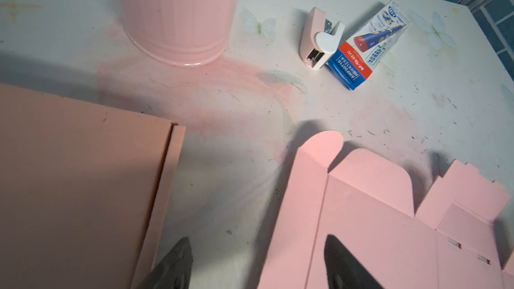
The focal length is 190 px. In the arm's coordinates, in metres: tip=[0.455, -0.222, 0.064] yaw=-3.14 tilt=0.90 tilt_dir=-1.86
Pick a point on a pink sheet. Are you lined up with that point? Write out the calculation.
Pink sheet: at (374, 228)
Spot straight below the gripper: (229, 236)
Offset right in the image: about 0.141 m
Offset up in the image: about 0.001 m
Image right, in the arm's axes = (cos(yaw), sin(yaw)) = (cos(-3.14), sin(-3.14)) = (-1.000, -0.002)
Image up, in the arm's axes = (-sin(yaw), cos(yaw)) = (0.002, -1.000)
Move = offset right * image right + offset up * image up = 0.141 * (-1.000, -0.002) + 0.001 * (0.002, -1.000) = (-0.141, -0.001) m
New position = tip + move = (0.455, -0.222) + (-0.141, -0.001) = (0.314, -0.223) m
Distance to move = sqrt((-0.141)^2 + (-0.001)^2) = 0.141 m
Lined up (within 0.02 m)? 0.141 >= 0.02, so no
